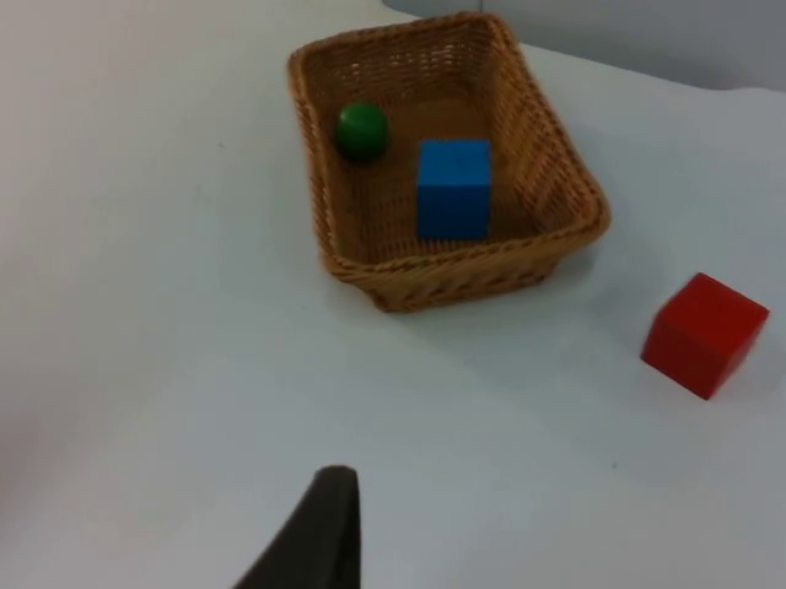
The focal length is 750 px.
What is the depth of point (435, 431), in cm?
46.1
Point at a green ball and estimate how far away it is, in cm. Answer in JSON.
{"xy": [361, 128], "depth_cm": 58.5}
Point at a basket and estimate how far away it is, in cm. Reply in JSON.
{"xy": [446, 76], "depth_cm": 67.5}
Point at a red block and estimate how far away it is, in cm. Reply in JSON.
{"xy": [705, 330], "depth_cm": 44.6}
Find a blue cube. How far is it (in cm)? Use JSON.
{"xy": [455, 172], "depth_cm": 51.8}
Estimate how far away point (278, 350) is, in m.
0.505
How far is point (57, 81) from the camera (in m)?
0.725
